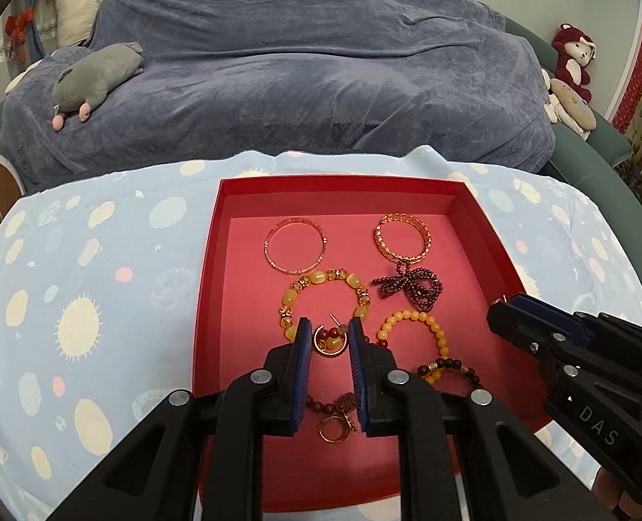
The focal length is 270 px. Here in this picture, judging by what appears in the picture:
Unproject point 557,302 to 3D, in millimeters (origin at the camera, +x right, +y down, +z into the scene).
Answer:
(277, 53, 228)

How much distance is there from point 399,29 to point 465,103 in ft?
1.55

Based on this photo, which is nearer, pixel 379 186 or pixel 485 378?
pixel 485 378

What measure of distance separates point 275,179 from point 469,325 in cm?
21.2

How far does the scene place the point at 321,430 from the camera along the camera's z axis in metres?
0.15

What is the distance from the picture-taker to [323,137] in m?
0.72

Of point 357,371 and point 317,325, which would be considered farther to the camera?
point 317,325

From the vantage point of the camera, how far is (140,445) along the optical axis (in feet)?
0.14

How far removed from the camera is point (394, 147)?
764 millimetres

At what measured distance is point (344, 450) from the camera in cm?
14.8

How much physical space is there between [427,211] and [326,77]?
609 millimetres

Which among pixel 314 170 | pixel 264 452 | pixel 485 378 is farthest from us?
pixel 314 170

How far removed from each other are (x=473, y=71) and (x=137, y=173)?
1201 millimetres

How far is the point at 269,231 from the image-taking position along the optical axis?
248 mm

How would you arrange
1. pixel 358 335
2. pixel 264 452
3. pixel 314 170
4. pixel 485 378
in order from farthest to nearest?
pixel 314 170, pixel 485 378, pixel 264 452, pixel 358 335

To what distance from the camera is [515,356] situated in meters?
0.18

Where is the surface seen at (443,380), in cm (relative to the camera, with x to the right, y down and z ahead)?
(9.3, 9.3, 17.9)

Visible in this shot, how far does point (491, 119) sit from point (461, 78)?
0.22m

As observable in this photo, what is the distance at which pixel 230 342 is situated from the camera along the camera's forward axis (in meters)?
0.19

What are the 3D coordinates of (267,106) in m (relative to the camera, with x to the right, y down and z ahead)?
(-0.144, -0.406, 0.631)

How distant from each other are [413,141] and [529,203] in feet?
1.67

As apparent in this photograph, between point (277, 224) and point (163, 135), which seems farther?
point (163, 135)

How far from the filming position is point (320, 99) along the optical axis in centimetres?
64.5
